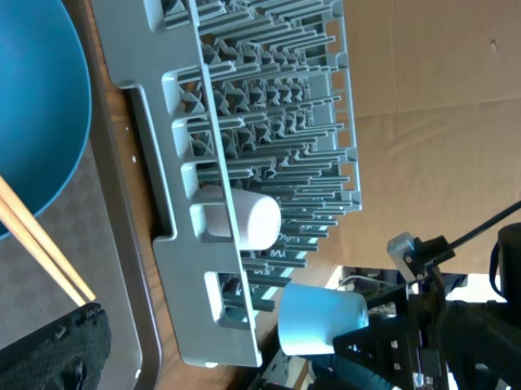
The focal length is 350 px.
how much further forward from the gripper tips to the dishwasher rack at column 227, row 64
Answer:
Looks like 285 millimetres.
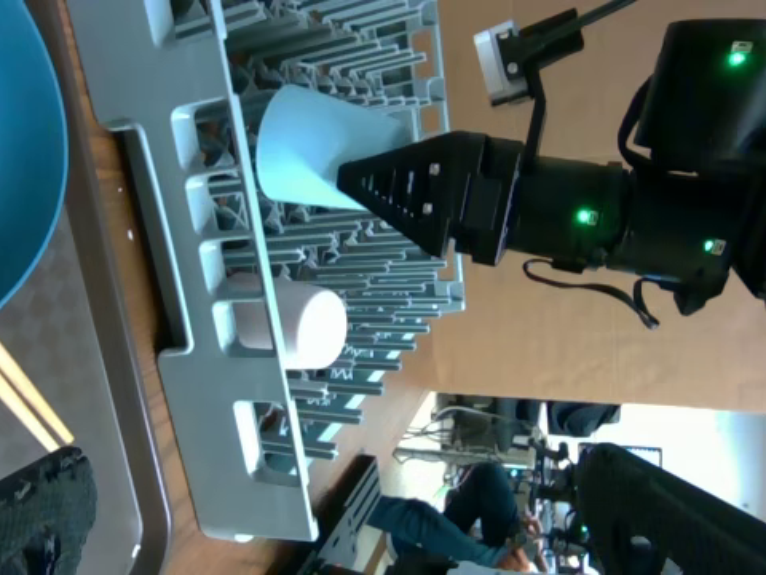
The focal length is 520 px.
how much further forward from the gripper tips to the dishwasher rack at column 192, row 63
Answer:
Looks like 241 millimetres.
